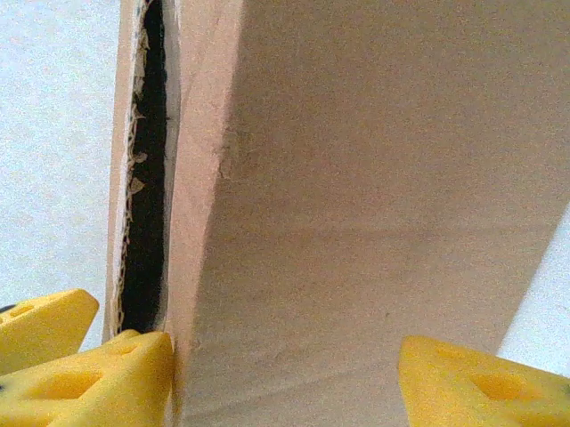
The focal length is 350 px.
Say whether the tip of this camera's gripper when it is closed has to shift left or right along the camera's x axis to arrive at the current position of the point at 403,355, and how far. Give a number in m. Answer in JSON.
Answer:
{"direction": "right", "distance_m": 0.030}

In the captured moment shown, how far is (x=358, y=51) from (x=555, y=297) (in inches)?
5.90

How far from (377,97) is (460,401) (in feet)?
0.213

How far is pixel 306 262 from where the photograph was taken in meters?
0.090

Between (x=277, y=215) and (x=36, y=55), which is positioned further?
(x=36, y=55)

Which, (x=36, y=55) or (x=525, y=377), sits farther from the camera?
(x=36, y=55)

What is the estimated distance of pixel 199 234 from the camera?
7.7 cm

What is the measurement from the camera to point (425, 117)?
91 mm

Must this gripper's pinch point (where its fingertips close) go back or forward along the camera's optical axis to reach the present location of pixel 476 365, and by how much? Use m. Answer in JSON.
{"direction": "back", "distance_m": 0.020}

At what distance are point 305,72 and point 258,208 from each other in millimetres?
30

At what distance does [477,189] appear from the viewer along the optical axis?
0.368 feet

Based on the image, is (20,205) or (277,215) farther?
(20,205)

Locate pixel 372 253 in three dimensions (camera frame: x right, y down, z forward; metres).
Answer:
(0.025, 0.011, 0.100)

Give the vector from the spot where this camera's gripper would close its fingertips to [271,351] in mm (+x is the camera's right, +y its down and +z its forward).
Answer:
(-4, 1, 3)

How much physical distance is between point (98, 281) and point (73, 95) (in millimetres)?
312

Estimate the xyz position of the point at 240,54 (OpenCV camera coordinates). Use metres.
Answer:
(-0.008, -0.029, 0.064)

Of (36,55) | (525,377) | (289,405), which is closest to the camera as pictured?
(525,377)

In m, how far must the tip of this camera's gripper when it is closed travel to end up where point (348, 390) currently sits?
0.044

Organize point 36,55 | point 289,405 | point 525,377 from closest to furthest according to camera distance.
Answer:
point 525,377, point 289,405, point 36,55

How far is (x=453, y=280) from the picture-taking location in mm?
126

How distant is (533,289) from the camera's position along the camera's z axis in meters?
0.161

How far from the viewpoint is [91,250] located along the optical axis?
595 mm

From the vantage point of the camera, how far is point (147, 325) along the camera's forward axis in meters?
0.129

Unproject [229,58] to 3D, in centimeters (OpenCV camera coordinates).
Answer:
(-1.0, -2.9, 6.5)

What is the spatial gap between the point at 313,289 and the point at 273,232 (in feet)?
0.077

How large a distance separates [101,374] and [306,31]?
80mm

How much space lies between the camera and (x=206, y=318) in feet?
0.264
